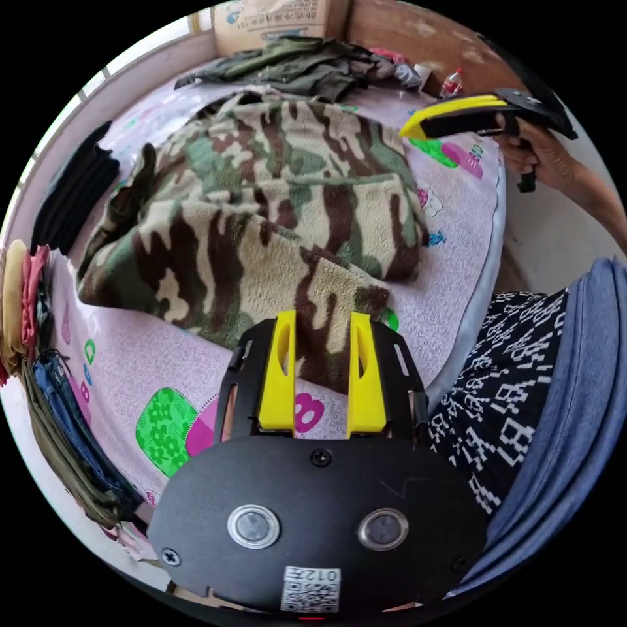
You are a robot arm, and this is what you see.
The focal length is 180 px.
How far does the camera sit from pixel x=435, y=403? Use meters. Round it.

Roughly 0.19 m from the viewpoint.

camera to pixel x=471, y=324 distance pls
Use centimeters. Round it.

Looks like 21 cm.

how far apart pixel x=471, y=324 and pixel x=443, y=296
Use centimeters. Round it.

7 cm

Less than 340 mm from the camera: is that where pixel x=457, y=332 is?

Yes.

